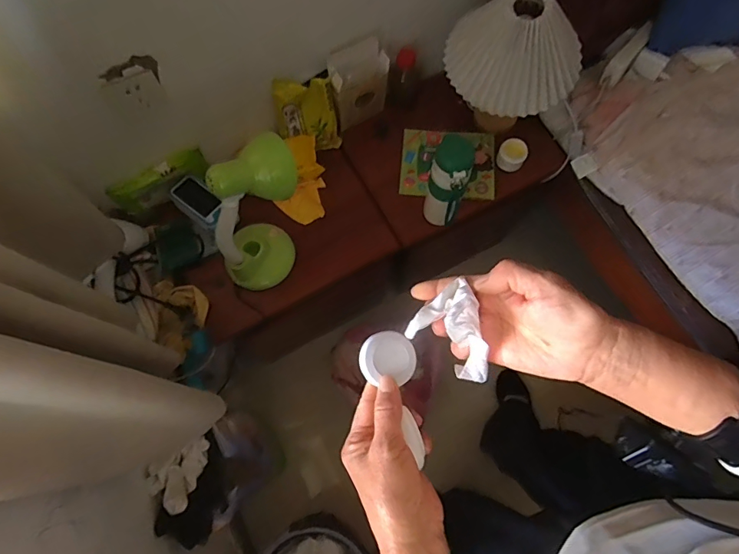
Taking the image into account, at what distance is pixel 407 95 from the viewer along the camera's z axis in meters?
1.029

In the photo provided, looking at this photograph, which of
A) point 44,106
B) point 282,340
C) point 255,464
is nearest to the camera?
point 44,106

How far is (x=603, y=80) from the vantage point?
1038 mm

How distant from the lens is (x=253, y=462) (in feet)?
3.412

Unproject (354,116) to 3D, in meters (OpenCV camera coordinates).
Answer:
(-0.035, -0.365, 1.012)

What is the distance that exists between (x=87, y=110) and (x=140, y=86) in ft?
0.327

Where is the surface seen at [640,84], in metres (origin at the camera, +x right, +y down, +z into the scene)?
(0.638, -0.455, 1.058)

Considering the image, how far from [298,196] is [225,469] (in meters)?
0.617

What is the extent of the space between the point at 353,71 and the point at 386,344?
734mm

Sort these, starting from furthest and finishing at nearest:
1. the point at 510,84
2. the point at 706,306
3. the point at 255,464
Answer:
the point at 255,464, the point at 706,306, the point at 510,84

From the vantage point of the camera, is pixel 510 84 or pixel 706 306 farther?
pixel 706 306

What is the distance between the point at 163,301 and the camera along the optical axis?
3.035 feet

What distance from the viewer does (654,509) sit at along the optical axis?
389mm

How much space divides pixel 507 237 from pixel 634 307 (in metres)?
0.344

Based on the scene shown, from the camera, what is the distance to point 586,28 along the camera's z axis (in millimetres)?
1122

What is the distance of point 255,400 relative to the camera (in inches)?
54.94

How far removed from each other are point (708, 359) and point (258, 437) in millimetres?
1050

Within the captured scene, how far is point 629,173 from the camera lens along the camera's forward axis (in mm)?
965

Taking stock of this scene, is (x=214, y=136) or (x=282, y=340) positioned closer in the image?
(x=214, y=136)

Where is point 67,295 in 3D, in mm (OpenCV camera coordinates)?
(-429, 26, 630)

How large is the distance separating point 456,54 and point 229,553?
1.233 m

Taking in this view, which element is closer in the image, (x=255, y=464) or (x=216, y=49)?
(x=216, y=49)

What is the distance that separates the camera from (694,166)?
992 millimetres
